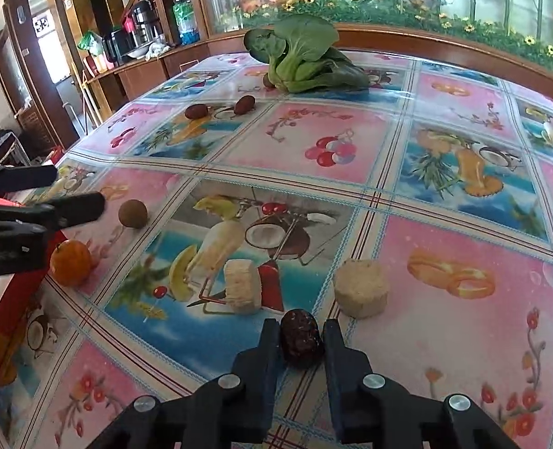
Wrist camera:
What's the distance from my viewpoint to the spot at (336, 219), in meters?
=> 0.168 m
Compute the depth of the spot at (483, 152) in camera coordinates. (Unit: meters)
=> 0.200 m
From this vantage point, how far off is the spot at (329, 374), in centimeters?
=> 8.2 cm
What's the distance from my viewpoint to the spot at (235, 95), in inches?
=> 13.8 in
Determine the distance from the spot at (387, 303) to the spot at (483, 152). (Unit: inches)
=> 7.3 in
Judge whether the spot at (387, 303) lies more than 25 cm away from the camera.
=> No
